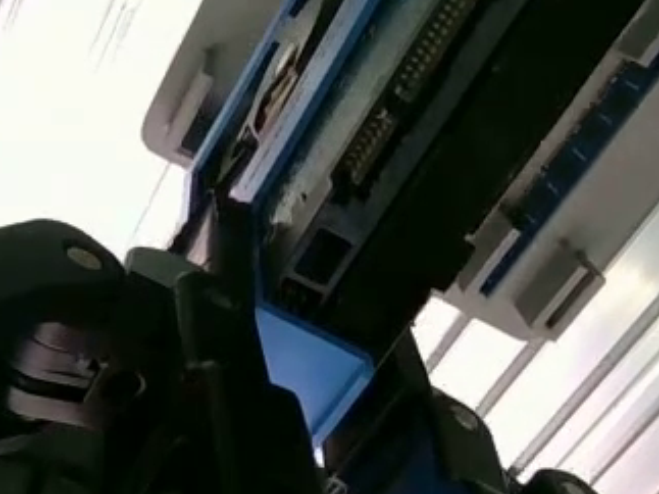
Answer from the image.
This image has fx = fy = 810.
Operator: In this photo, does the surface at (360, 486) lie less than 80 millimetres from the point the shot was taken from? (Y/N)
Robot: N
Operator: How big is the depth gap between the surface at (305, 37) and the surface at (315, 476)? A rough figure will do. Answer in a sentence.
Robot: Along the optical axis, the surface at (305, 37) is offset behind the surface at (315, 476) by 99 millimetres.
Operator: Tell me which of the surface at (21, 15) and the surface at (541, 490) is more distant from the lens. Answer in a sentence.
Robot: Of the surface at (21, 15) and the surface at (541, 490), the more distant from the viewpoint is the surface at (21, 15).
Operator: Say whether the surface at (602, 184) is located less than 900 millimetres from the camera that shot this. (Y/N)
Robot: Y
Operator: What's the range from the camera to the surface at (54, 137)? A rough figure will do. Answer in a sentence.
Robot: The z-distance from the camera to the surface at (54, 137) is 338 millimetres.
